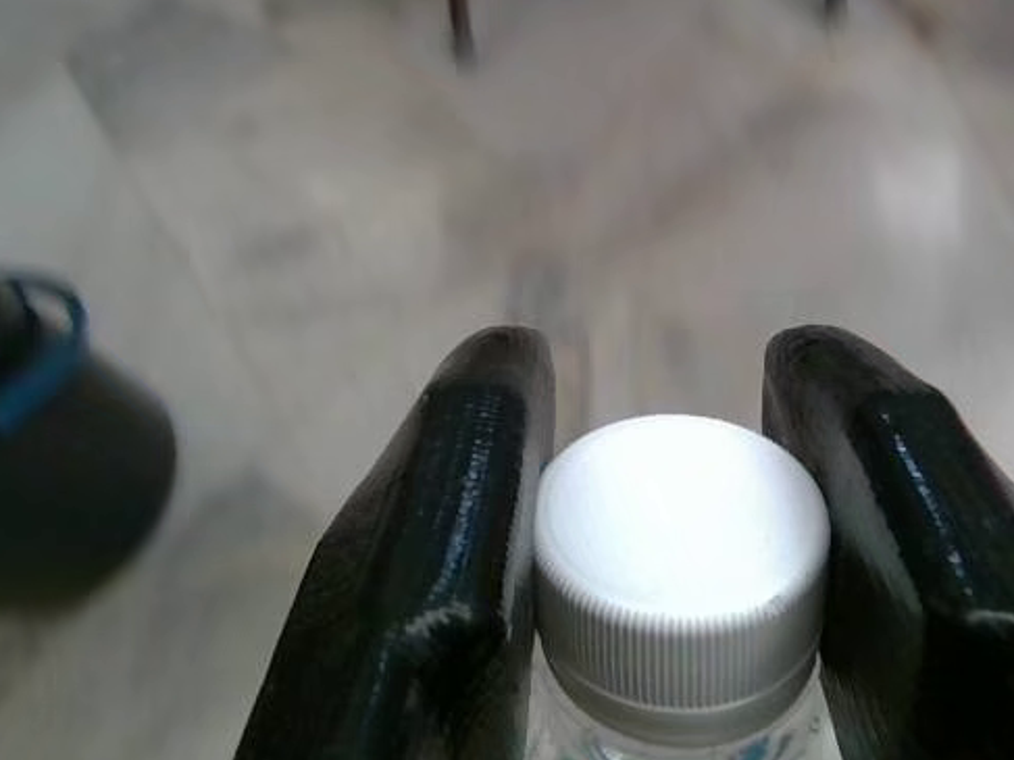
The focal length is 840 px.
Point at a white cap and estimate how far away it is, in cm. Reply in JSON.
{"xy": [679, 525], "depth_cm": 7.5}
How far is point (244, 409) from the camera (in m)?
0.839
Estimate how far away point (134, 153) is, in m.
0.965
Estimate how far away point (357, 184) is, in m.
0.916
